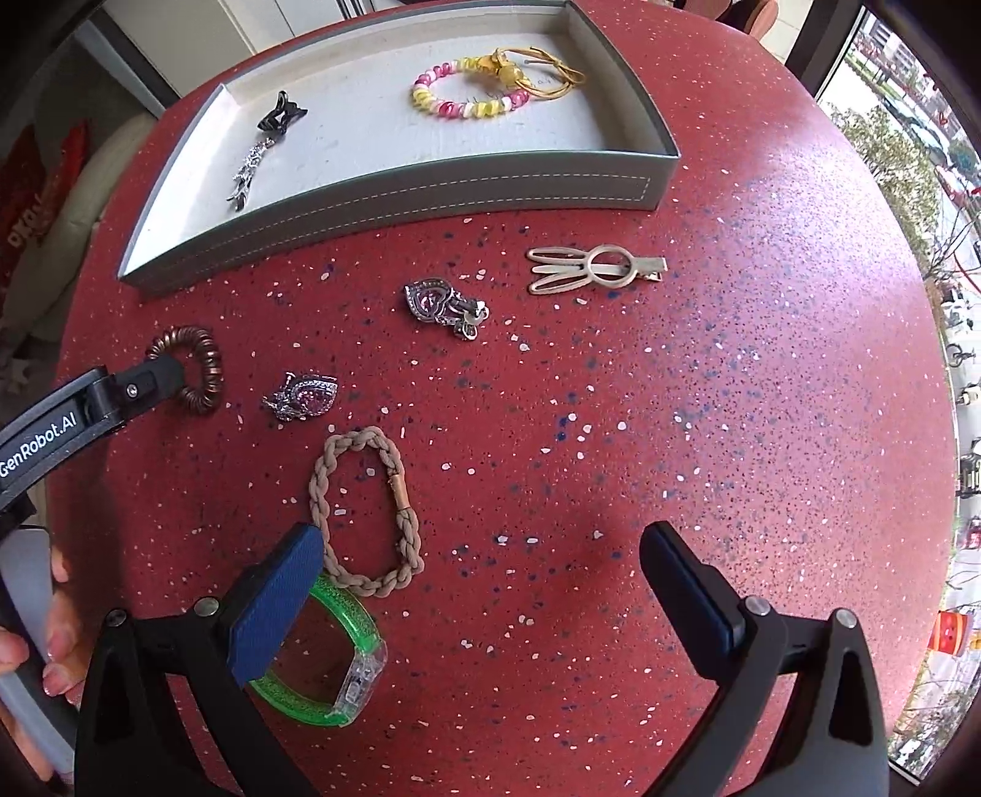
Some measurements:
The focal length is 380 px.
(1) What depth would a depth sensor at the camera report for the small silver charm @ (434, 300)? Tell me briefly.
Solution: Roughly 14 cm from the viewpoint.
